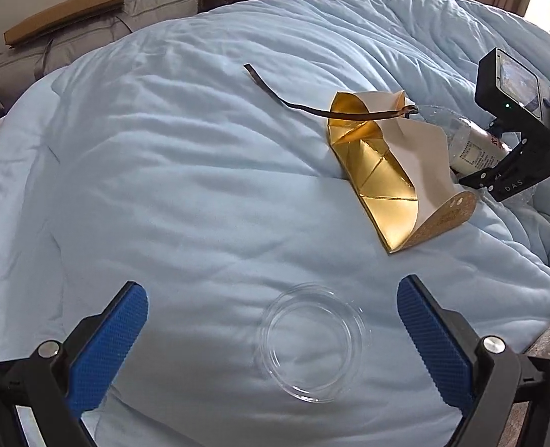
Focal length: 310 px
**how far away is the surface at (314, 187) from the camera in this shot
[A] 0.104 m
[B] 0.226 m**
[B]

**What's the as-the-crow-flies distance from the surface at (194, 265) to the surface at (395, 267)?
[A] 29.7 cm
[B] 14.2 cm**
[B]

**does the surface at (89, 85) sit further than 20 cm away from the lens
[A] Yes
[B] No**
[A]

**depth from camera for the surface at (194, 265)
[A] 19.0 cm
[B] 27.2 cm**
[A]

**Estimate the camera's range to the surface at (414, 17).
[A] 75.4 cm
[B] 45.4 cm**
[B]

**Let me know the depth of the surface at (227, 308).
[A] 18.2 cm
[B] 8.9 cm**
[A]

